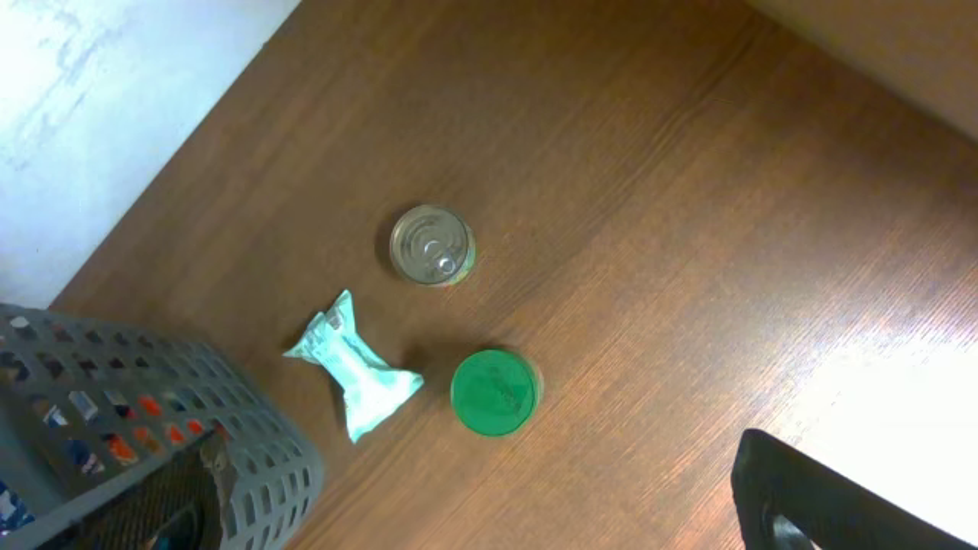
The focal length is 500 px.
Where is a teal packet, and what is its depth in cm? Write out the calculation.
Location: (378, 387)
Endpoints: (311, 320), (391, 413)
Size in the image = sqrt((391 - 311)**2 + (413 - 320)**2) = 123 px
True size ~ 11.5 cm
Distance from the camera = focal length * true size / size in the image = 500 * 11.5 / 123 = 46.7 cm
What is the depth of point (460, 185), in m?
0.49
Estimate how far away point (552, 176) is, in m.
0.47
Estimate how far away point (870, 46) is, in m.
0.41
